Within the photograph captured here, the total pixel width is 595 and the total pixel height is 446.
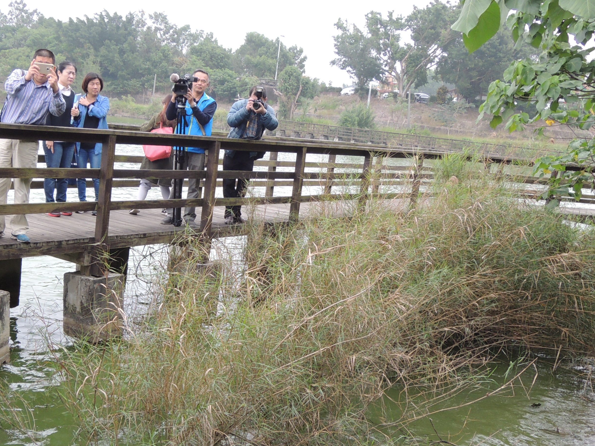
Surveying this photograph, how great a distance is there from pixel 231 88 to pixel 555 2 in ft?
261

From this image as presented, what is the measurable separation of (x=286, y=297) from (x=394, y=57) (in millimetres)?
81722

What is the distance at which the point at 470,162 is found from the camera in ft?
26.2

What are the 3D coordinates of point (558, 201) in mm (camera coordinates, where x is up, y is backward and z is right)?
(194, -7669, 2526)

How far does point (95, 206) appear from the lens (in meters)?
6.02

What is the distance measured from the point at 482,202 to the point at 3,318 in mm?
4026

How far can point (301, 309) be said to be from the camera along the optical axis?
3907 mm

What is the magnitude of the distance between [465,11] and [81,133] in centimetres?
346

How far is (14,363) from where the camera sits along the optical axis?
5.10 m

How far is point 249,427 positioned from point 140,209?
4.75 metres

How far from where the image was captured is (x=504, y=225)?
21.1 feet

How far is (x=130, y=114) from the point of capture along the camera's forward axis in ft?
211

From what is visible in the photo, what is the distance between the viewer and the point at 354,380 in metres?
3.76

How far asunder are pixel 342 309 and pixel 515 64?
288cm

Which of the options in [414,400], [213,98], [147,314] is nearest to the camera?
[147,314]

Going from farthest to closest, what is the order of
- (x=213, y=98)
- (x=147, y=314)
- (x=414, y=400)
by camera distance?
(x=213, y=98) > (x=414, y=400) > (x=147, y=314)

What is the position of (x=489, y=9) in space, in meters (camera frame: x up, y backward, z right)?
(0.72, -2.71, 0.65)

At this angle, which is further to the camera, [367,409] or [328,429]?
[367,409]

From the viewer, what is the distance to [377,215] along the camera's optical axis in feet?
21.0

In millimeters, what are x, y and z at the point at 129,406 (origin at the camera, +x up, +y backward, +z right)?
(-871, -3403, -798)

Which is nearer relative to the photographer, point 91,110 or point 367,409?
point 367,409

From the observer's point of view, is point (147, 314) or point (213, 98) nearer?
point (147, 314)

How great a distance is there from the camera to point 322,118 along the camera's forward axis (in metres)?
76.7
